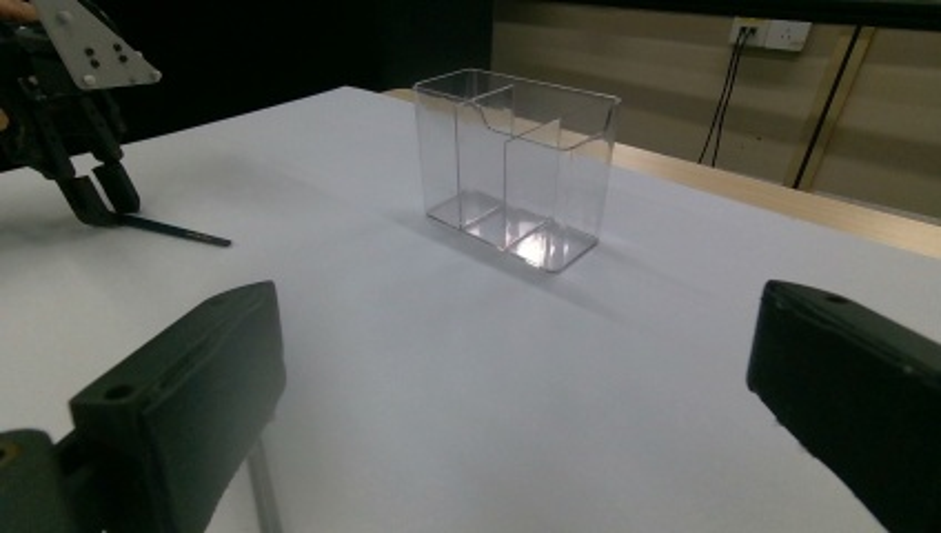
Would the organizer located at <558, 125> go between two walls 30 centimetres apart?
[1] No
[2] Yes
2
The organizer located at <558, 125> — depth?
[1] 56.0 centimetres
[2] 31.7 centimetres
2
